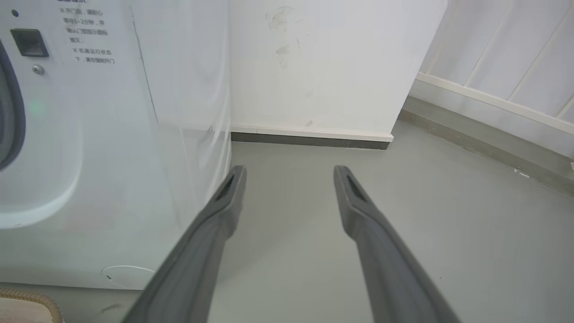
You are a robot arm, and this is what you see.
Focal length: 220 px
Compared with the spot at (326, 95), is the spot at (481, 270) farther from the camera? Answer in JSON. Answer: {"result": false}
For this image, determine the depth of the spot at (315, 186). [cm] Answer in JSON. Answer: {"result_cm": 77.3}
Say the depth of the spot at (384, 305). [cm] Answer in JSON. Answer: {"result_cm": 6.1}
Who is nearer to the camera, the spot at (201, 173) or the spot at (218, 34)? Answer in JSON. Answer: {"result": "spot at (201, 173)"}
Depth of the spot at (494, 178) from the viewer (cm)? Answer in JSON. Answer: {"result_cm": 90.5}
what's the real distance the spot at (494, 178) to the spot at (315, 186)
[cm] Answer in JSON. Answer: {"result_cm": 79.1}
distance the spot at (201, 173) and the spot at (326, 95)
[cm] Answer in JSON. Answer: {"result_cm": 61.0}
